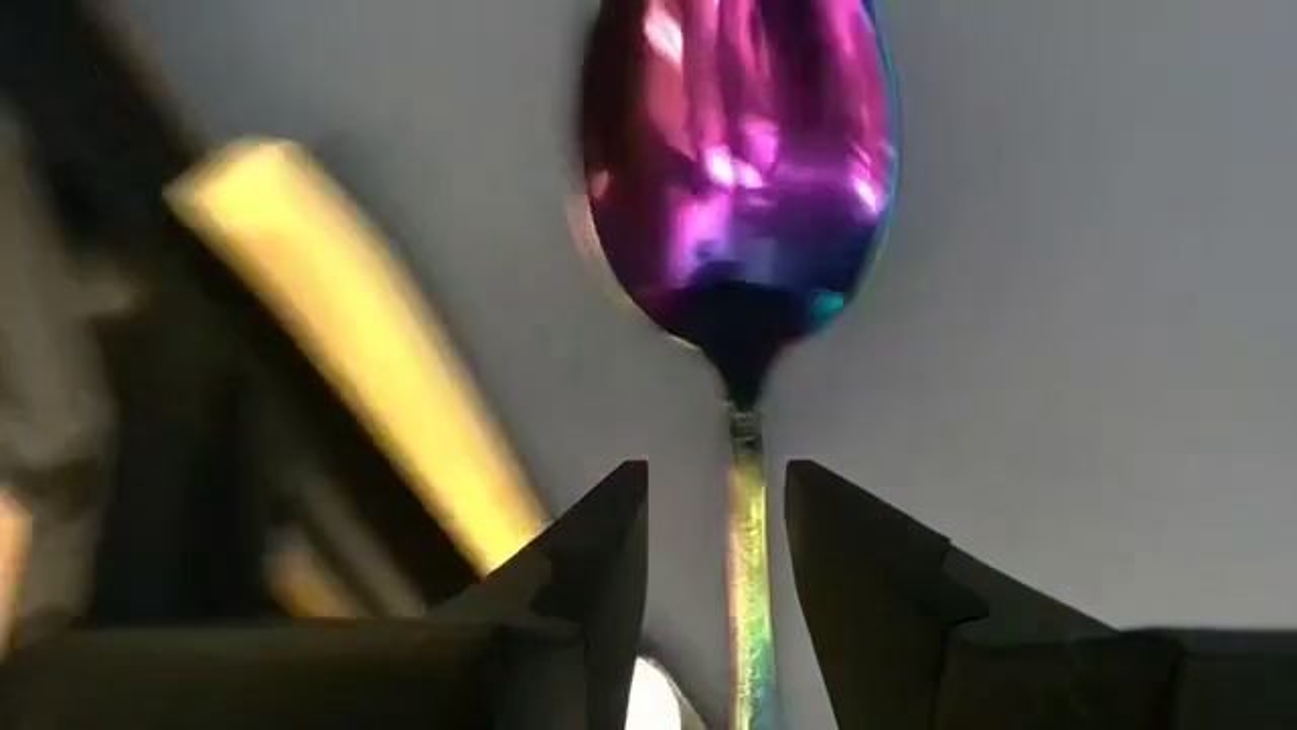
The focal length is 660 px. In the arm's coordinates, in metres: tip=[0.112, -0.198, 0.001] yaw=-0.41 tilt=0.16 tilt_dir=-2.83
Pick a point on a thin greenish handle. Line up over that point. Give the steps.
Thin greenish handle: pixel (748, 538)
Where the gripper would land: (718, 429)
Offset right in the image ~ 0.007 m
Offset up in the image ~ -0.026 m
Image right, in the arm's axes = (cos(yaw), sin(yaw)) = (cos(-0.41), sin(-0.41)) = (0.917, -0.399)
Image up, in the arm's axes = (-sin(yaw), cos(yaw)) = (0.399, 0.917)
Move = offset right * image right + offset up * image up = 0.007 * (0.917, -0.399) + (-0.026) * (0.399, 0.917) = (-0.004, -0.027) m
New position = tip + move = (0.112, -0.198) + (-0.004, -0.027) = (0.108, -0.225) m
Length of the move = sqrt((-0.004)**2 + (-0.027)**2) = 0.027 m
Lined up before moving (within 0.02 m)? 0.027 >= 0.02, so no
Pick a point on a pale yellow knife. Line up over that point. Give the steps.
Pale yellow knife: pixel (347, 347)
Where the gripper would land: (718, 429)
Offset right in the image ~ -0.069 m
Offset up in the image ~ 0.016 m
Image right, in the arm's axes = (cos(yaw), sin(yaw)) = (cos(-0.41), sin(-0.41)) = (0.917, -0.399)
Image up, in the arm's axes = (-sin(yaw), cos(yaw)) = (0.399, 0.917)
Move = offset right * image right + offset up * image up = -0.069 * (0.917, -0.399) + 0.016 * (0.399, 0.917) = (-0.057, 0.042) m
New position = tip + move = (0.112, -0.198) + (-0.057, 0.042) = (0.055, -0.156) m
Length of the move = sqrt((-0.057)**2 + 0.042**2) = 0.071 m
Lined up before moving (within 0.02 m)? 0.071 >= 0.02, so no
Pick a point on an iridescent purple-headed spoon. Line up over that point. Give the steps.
Iridescent purple-headed spoon: pixel (740, 173)
Where the gripper would land: (718, 429)
Offset right in the image ~ 0.003 m
Offset up in the image ~ 0.049 m
Image right, in the arm's axes = (cos(yaw), sin(yaw)) = (cos(-0.41), sin(-0.41)) = (0.917, -0.399)
Image up, in the arm's axes = (-sin(yaw), cos(yaw)) = (0.399, 0.917)
Move = offset right * image right + offset up * image up = 0.003 * (0.917, -0.399) + 0.049 * (0.399, 0.917) = (0.022, 0.044) m
New position = tip + move = (0.112, -0.198) + (0.022, 0.044) = (0.134, -0.154) m
Length of the move = sqrt(0.022**2 + 0.044**2) = 0.049 m
Lined up before moving (within 0.02 m)? 0.049 >= 0.02, so no
